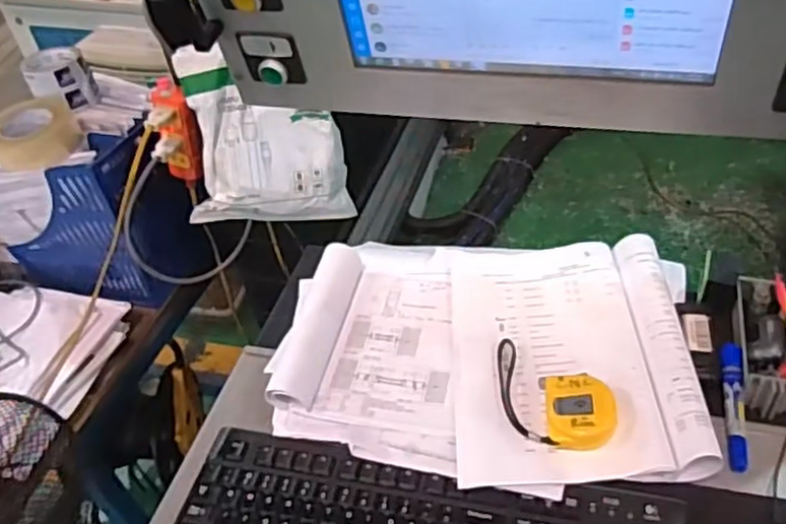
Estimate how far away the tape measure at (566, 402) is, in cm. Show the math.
Opposite edges: (497, 373), (617, 426)
Real size ≈ 12.8 cm
Size in the image = √((617 − 497)² + (426 − 373)²) = 131 px
Focal length ≈ 690 px
Distance = focal length × real size ÷ size in the image = 690 × 12.8 ÷ 131 = 67.4 cm
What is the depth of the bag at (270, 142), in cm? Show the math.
Opposite edges: (194, 213), (357, 211)
Real size ≈ 23.2 cm
Size in the image = √((357 − 194)² + (213 − 211)²) = 163 px
Distance = focal length × real size ÷ size in the image = 690 × 23.2 ÷ 163 = 98.2 cm
